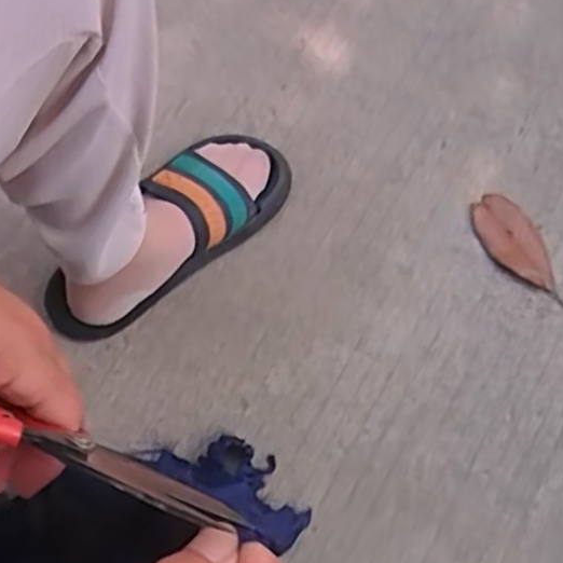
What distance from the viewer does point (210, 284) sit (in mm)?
769

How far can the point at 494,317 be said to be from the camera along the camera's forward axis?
2.510 ft

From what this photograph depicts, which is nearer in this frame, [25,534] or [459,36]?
[25,534]

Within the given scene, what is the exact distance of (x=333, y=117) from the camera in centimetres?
82.7

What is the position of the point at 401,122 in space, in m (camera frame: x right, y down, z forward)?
(0.130, -0.172, 0.817)

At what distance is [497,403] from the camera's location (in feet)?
2.40

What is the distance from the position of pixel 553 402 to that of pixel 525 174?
0.25m

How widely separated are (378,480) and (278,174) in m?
0.32

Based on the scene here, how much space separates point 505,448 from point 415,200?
269 millimetres

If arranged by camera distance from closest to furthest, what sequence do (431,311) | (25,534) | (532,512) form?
(25,534) → (532,512) → (431,311)

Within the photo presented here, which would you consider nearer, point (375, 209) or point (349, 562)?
point (349, 562)

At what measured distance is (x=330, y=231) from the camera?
2.603 feet

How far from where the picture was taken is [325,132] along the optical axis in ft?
2.69

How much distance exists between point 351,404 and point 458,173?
275 millimetres

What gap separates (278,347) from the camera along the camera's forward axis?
29.63 inches

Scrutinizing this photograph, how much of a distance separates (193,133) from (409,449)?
0.40 meters

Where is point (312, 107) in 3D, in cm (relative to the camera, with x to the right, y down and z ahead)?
(3.4, -19.2, 83.2)

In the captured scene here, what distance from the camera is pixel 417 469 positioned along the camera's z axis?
0.71 metres

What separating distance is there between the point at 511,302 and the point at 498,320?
0.079 ft

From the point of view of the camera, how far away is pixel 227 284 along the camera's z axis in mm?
768

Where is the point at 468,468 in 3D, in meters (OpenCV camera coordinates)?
(0.177, 0.177, 0.712)

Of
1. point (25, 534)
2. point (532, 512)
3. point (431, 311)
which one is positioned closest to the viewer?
point (25, 534)
